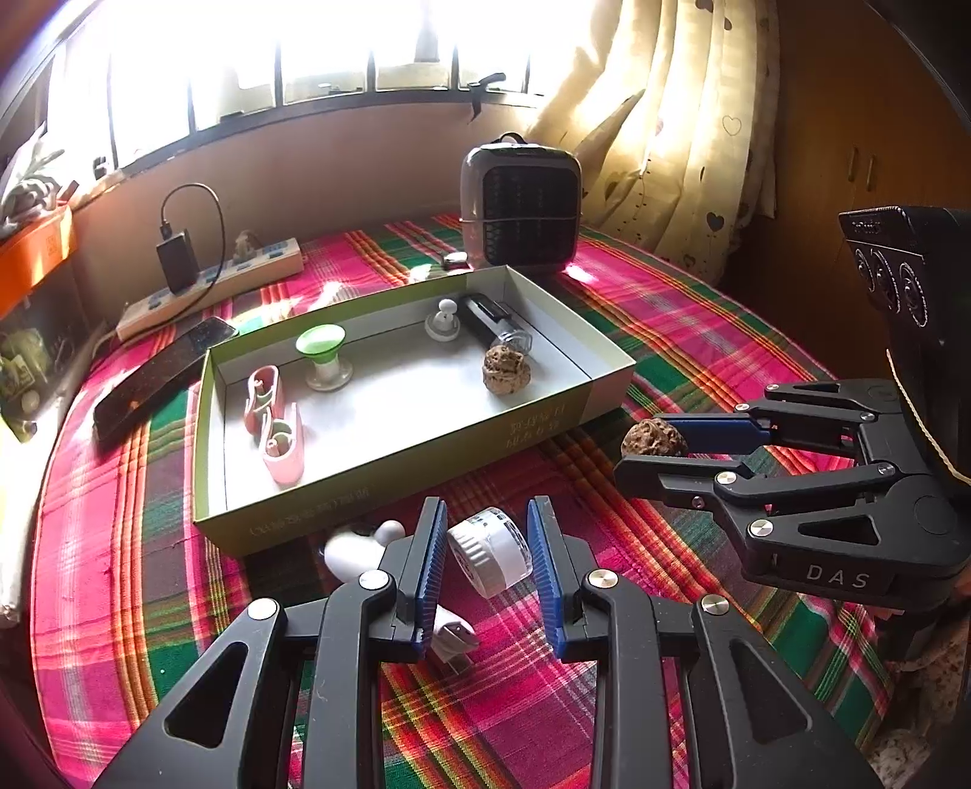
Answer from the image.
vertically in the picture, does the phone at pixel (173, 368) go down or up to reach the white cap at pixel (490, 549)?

down

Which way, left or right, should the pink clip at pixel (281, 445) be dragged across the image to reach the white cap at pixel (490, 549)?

right

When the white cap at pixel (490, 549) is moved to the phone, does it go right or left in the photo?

left

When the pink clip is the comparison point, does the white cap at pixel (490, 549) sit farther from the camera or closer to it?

closer

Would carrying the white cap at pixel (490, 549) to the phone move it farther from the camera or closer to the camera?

farther

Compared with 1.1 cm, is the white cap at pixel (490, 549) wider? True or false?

True.

